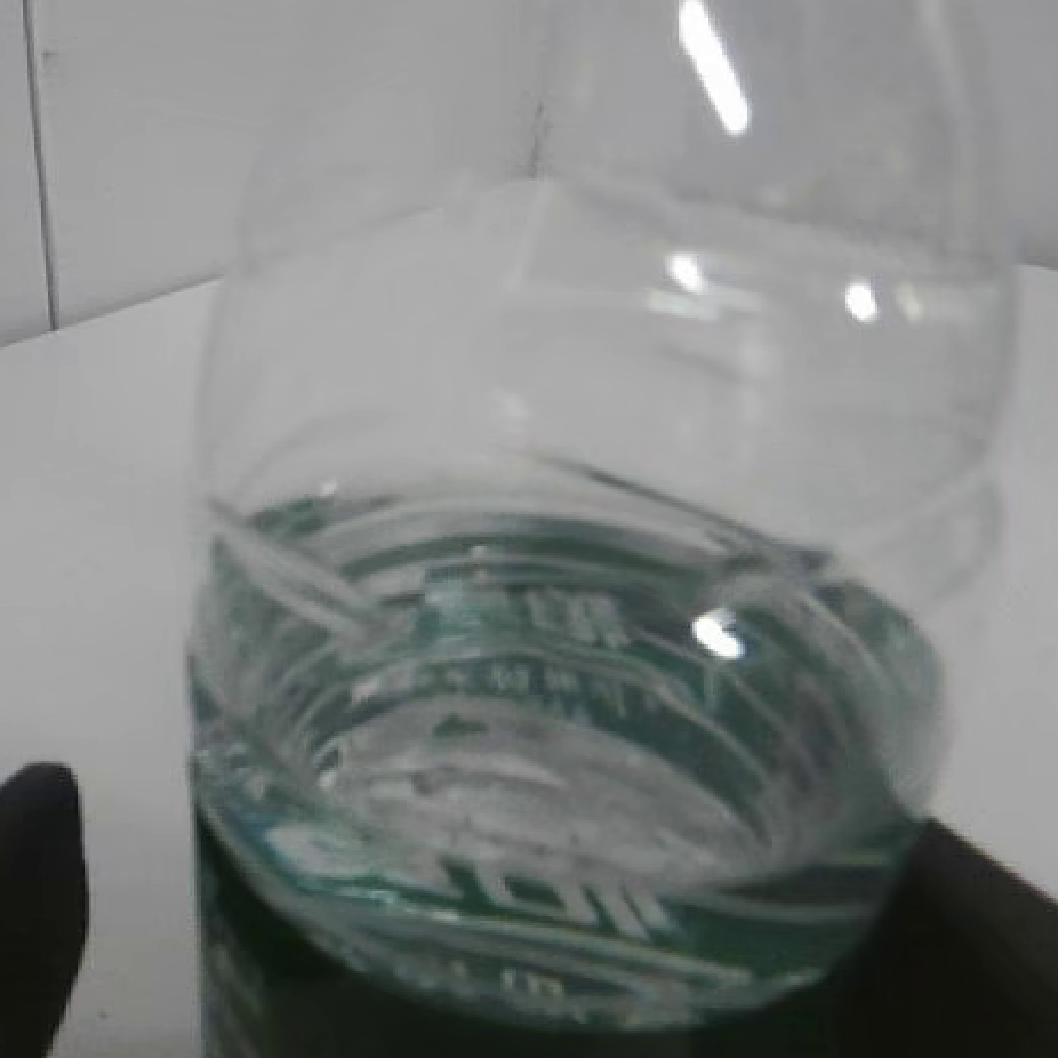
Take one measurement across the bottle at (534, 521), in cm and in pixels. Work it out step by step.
True size ≈ 21.5 cm
Opposite edges: (199, 510), (996, 538)
Size in the image = √((996 − 199)² + (538 − 510)²) = 797 px
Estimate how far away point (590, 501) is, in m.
0.310
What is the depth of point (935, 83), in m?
0.570
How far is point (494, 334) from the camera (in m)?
0.428
